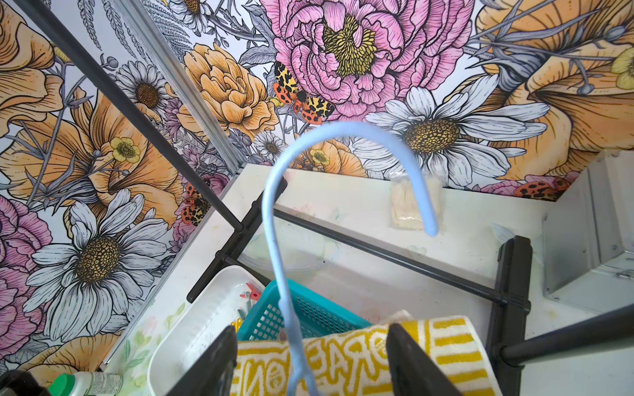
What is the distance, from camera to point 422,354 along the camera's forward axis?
7.4 centimetres

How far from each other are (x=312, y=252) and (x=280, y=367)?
0.811 feet

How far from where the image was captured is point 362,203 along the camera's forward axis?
0.56 metres

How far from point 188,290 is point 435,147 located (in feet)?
2.18

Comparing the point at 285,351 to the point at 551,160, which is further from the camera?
the point at 551,160

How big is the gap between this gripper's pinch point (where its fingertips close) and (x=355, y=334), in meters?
0.24

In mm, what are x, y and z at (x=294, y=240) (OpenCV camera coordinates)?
(-44, 80, 559)

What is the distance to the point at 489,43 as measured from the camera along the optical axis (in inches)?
12.41

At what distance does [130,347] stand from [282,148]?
606 mm

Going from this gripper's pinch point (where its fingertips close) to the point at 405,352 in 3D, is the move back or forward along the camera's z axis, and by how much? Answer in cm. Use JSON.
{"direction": "back", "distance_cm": 1.9}

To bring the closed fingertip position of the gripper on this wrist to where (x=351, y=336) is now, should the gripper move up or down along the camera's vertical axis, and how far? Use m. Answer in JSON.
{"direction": "down", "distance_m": 0.112}

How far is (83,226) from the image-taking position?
0.49m

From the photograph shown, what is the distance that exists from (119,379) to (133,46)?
69.8 cm

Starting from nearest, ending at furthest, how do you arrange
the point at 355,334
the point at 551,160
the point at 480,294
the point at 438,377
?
the point at 438,377 < the point at 355,334 < the point at 480,294 < the point at 551,160

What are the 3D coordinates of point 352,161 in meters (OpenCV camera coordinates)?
(0.112, -0.115, 0.609)

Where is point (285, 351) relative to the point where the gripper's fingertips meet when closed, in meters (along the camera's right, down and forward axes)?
(-0.038, 0.145, 0.226)

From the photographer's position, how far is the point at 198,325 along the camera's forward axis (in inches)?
18.94

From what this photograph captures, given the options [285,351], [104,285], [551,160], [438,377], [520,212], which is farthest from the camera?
[104,285]

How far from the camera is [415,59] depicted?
36.7cm

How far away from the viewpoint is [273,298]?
39.4 centimetres

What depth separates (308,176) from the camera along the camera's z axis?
0.67 m

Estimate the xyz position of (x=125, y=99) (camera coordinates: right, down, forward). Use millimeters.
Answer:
(-273, -147, 326)

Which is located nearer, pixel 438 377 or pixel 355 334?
pixel 438 377

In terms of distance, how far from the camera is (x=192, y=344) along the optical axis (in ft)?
1.57

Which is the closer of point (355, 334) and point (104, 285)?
point (355, 334)

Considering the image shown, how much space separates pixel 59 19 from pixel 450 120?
2.488ft

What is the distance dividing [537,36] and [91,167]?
0.82 m
